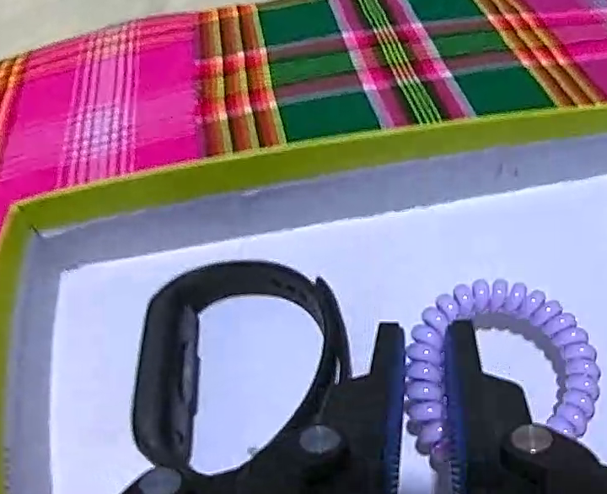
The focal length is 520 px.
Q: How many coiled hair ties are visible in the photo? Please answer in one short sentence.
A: There is one coiled hair tie visible.
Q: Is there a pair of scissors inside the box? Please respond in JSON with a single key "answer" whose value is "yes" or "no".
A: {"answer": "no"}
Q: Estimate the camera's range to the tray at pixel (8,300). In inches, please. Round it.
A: ~5 inches.
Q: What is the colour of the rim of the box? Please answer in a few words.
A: Yellowish green
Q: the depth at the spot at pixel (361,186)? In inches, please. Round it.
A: ~6 inches.
